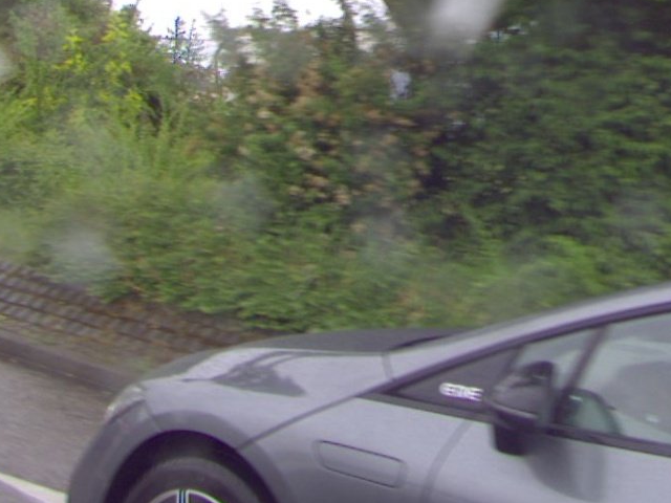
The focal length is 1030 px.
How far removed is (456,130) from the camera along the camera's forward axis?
805 centimetres

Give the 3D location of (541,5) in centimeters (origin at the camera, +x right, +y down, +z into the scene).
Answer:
(151, -174, 738)

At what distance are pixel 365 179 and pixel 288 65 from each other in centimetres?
106

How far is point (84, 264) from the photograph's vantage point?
8.05 meters

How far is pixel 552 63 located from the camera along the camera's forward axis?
728 cm

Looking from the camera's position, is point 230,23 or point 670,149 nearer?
point 670,149

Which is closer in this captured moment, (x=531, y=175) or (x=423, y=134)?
(x=531, y=175)

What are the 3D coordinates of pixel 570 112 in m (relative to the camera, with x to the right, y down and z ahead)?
(1.58, -0.89, 6.75)

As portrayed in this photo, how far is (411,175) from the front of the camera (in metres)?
7.65

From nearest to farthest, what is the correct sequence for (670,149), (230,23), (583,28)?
(670,149)
(583,28)
(230,23)

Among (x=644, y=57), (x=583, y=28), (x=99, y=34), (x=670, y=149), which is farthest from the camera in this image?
(x=99, y=34)

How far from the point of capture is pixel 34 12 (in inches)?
658

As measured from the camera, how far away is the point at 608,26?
23.3ft

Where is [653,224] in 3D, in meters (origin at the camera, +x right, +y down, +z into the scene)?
(2.09, -0.16, 6.57)

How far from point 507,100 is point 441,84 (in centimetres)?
77

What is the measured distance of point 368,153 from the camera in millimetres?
7721

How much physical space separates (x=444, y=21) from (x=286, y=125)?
1436mm

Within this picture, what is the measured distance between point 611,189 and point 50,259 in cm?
433

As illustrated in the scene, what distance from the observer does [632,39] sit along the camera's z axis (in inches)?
276

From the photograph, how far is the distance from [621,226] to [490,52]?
1.68 meters

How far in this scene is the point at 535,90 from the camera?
717 cm

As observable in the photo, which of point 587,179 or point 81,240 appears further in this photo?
point 81,240

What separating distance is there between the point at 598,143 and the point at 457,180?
184 cm
